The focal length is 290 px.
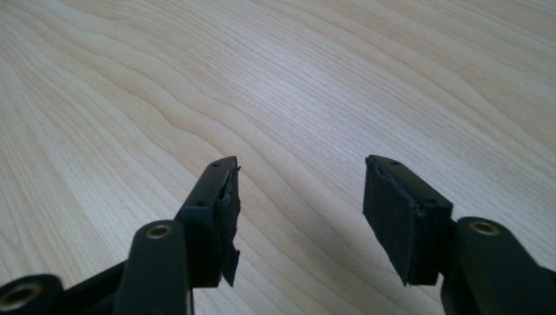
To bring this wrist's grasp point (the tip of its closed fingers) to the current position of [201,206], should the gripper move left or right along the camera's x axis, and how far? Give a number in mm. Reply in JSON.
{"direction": "left", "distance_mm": 28}

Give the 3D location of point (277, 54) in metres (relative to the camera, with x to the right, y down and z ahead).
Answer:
(0.000, -0.067, 0.184)

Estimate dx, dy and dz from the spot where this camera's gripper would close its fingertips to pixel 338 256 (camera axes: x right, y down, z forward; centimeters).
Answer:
(2.0, 3.8, 2.1)

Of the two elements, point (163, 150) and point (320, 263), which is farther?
point (163, 150)

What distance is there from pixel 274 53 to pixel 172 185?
4.12 inches

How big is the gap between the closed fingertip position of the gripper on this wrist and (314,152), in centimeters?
4.6

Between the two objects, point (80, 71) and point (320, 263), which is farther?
point (80, 71)

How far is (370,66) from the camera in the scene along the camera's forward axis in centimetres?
17.2

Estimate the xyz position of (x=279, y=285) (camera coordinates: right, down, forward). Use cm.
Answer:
(0.1, 5.9, 13.2)

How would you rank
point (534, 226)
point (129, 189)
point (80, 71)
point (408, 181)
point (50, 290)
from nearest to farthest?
1. point (50, 290)
2. point (408, 181)
3. point (534, 226)
4. point (129, 189)
5. point (80, 71)

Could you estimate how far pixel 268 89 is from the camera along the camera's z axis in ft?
0.57

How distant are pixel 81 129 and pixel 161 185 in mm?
73

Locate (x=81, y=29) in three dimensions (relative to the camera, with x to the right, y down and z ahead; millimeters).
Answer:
(-152, -100, 220)

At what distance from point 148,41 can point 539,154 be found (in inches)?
9.67

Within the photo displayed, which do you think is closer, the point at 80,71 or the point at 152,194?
the point at 152,194

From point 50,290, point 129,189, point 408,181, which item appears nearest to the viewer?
point 50,290

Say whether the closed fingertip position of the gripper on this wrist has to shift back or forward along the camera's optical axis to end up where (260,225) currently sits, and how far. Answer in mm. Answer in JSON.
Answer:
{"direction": "forward", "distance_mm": 32}

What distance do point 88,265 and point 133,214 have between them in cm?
3.3

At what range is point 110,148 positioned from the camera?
0.17m

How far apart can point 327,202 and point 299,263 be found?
32 millimetres

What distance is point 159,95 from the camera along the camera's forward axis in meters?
0.18

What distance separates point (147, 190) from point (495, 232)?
0.15 m

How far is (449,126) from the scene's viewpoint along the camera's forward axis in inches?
5.94

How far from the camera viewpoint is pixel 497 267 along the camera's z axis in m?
0.06

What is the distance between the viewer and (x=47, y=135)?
183mm

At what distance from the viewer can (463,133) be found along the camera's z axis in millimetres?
149

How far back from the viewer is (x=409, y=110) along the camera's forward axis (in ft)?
0.52
